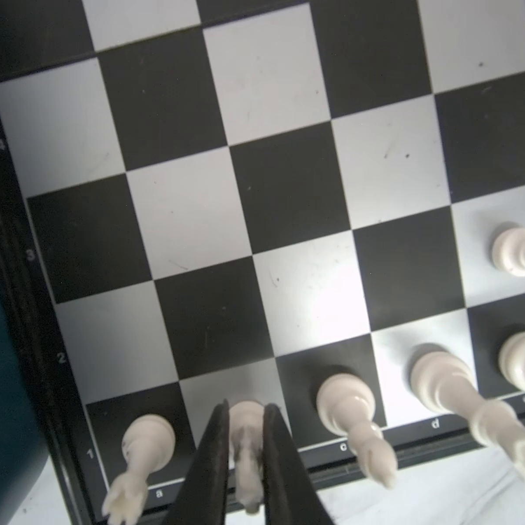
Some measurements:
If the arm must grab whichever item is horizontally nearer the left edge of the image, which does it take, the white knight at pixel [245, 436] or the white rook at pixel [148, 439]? the white rook
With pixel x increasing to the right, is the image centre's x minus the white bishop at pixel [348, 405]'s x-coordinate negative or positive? negative
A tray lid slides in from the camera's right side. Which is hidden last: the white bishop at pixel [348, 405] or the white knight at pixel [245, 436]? the white knight
